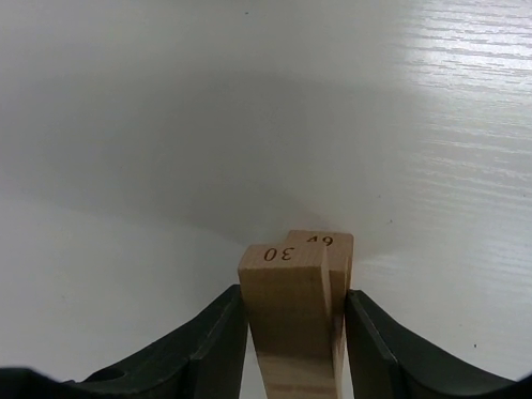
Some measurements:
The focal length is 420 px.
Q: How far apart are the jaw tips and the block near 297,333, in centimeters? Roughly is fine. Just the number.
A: 2
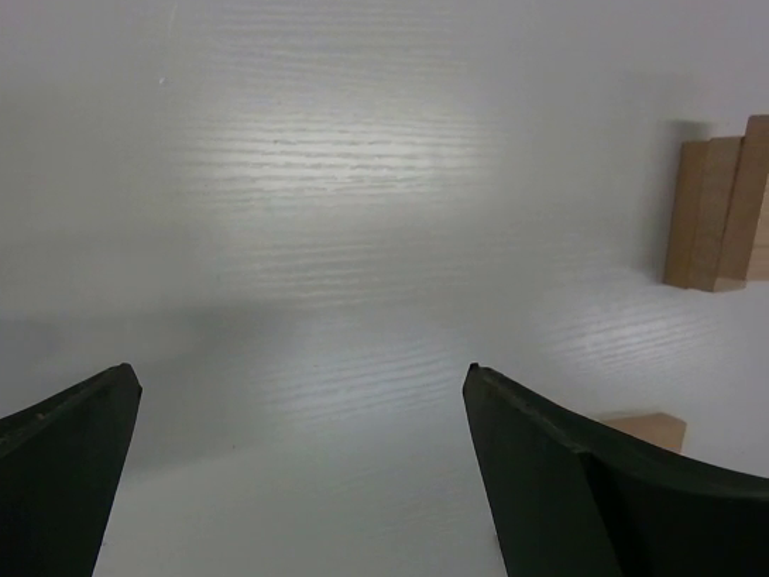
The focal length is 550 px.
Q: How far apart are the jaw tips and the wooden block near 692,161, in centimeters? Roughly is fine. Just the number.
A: 25
